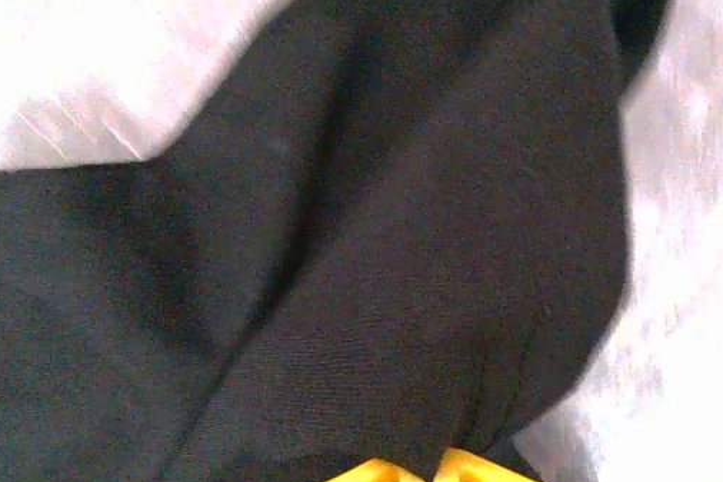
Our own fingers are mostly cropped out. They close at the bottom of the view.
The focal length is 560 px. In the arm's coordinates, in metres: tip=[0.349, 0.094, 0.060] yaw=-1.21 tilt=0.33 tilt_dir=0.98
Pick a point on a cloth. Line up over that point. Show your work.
Cloth: at (399, 215)
Going straight down, the gripper lands at: (450, 434)
Error right in the picture ≈ -0.013 m
Error up in the picture ≈ 0.041 m
Picture right, in the arm's axes = (cos(yaw), sin(yaw)) = (cos(-1.21), sin(-1.21)) = (0.353, -0.936)
Picture up, in the arm's axes = (-sin(yaw), cos(yaw)) = (0.936, 0.353)
Move = error right * picture right + error up * picture up = -0.013 * (0.353, -0.936) + 0.041 * (0.936, 0.353) = (0.034, 0.027) m
New position = tip + move = (0.349, 0.094) + (0.034, 0.027) = (0.383, 0.121) m
Distance to move = sqrt(0.034^2 + 0.027^2) = 0.043 m
Lined up before moving (within 0.02 m)? 0.043 >= 0.02, so no
